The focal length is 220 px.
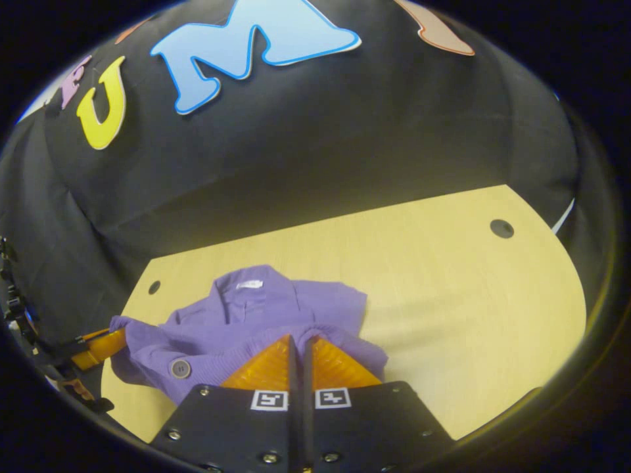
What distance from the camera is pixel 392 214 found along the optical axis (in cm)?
40.2

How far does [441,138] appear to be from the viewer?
302 mm

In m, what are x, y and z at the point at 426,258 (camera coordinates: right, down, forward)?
(0.178, 0.038, 0.301)

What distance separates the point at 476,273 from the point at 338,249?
24.4 cm

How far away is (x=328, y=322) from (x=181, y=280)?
15.46 inches

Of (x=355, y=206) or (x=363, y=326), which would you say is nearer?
(x=363, y=326)

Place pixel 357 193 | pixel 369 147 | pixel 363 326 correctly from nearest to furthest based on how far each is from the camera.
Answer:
pixel 363 326, pixel 369 147, pixel 357 193

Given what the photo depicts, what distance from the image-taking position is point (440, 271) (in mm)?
275

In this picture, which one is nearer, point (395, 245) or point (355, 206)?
point (395, 245)

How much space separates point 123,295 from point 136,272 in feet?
0.61

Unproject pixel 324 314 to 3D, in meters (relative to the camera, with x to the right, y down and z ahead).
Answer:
(0.013, 0.115, 0.257)

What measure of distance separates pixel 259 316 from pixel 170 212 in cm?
38.9

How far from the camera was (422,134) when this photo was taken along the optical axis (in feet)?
0.99

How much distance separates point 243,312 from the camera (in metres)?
0.31

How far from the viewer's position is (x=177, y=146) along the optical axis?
0.32m

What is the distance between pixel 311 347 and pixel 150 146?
513mm

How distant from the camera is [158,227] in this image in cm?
48.8

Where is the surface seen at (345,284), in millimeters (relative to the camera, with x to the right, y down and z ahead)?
(47, 83, 315)

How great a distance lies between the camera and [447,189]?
0.39 metres

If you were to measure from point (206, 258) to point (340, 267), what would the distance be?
33.9 centimetres

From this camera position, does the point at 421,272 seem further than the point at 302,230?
No

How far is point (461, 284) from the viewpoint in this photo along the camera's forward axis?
0.807 feet

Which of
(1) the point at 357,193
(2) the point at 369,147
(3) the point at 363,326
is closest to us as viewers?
(3) the point at 363,326
